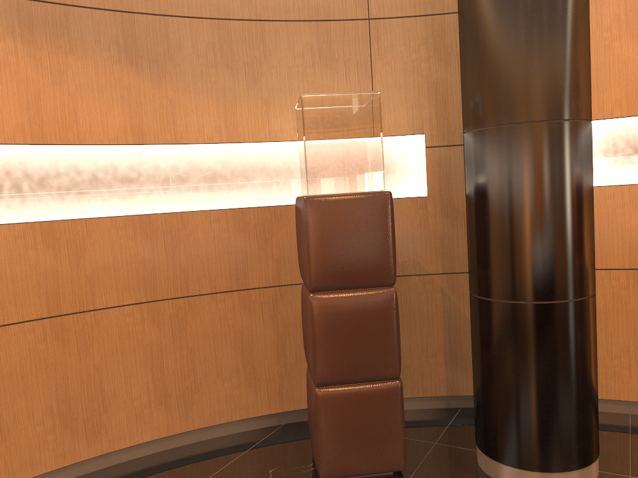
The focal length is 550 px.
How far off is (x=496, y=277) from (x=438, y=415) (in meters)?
1.38

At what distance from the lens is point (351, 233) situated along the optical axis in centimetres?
275

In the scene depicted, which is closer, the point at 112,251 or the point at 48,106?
the point at 48,106

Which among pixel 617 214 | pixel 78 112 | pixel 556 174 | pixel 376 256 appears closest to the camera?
pixel 556 174

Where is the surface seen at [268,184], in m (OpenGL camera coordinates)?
(-0.32, 0.34, -3.49)

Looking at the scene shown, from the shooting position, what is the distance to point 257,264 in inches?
138

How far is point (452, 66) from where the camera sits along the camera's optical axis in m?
3.53

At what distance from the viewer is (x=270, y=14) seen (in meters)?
3.43

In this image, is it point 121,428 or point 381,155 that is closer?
point 381,155

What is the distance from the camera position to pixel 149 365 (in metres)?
3.26

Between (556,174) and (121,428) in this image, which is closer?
(556,174)

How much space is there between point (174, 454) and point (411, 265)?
6.19 ft

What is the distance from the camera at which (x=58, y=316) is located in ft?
9.80

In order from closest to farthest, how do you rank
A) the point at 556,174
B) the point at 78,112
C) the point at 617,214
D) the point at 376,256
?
the point at 556,174
the point at 376,256
the point at 78,112
the point at 617,214

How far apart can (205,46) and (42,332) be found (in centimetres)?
188

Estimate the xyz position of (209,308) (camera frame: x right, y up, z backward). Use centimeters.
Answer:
(-67, -43, -341)

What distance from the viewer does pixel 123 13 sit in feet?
10.2

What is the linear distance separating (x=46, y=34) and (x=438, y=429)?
3.19 meters

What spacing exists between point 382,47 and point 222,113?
1.11 meters

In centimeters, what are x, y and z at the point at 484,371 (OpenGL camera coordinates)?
(84, -67, -281)

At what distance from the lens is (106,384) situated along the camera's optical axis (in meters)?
3.14

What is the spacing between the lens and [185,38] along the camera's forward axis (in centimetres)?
328

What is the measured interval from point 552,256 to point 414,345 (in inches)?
53.7
